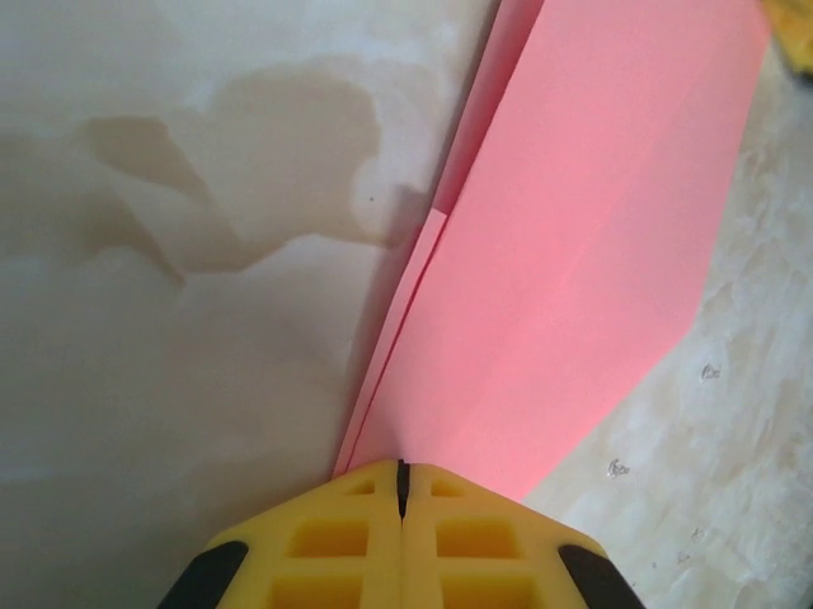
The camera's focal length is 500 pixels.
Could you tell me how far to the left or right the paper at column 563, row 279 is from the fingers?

right: 3.5 cm

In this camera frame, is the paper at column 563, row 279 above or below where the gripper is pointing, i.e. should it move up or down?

up

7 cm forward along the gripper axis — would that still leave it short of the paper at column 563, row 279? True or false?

false

